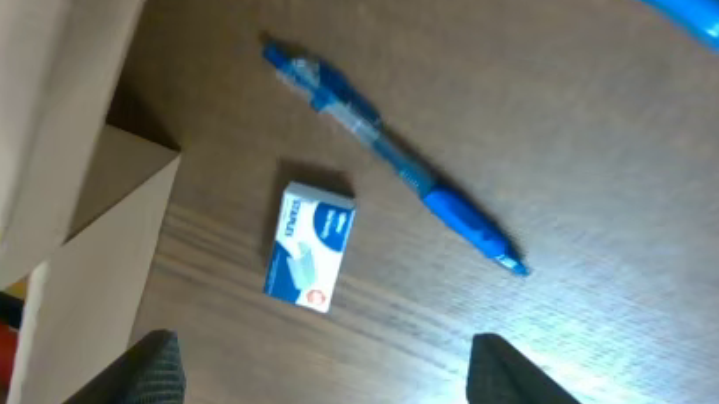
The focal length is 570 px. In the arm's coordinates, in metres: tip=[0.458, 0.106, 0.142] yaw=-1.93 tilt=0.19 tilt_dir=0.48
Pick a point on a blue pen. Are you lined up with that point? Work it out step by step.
Blue pen: at (322, 85)
Spot straight below the gripper: (380, 126)
Gap right in the picture ≈ -0.023 m
Gap up in the picture ≈ 0.017 m
Picture right, in the arm's axes = (cos(yaw), sin(yaw)) = (cos(-1.93), sin(-1.93)) = (-0.352, -0.936)
Picture up, in the arm's axes = (-sin(yaw), cos(yaw)) = (0.936, -0.352)
Move = gap right × picture right + gap up × picture up = -0.023 × (-0.352, -0.936) + 0.017 × (0.936, -0.352) = (0.024, 0.016) m
Target = tip + move = (0.458, 0.106) + (0.024, 0.016) = (0.482, 0.122) m
Distance to move = √(0.024² + 0.016²) = 0.029 m
Lined up (within 0.02 m)? 0.029 ≥ 0.02, so no
